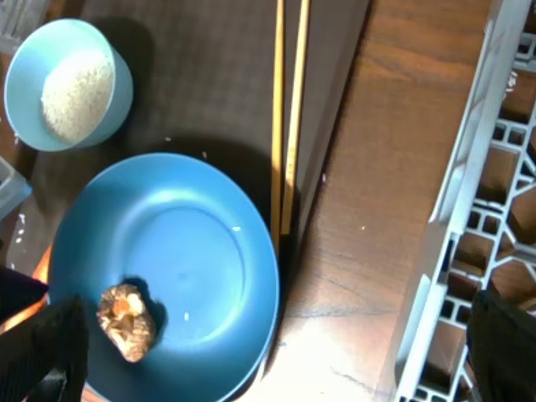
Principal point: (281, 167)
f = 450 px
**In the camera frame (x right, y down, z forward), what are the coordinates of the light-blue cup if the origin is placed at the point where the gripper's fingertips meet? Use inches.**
(-7.8, -6.2, 12.6)

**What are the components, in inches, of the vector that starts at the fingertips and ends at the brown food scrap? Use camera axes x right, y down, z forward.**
(-5.1, 3.7, 10.9)

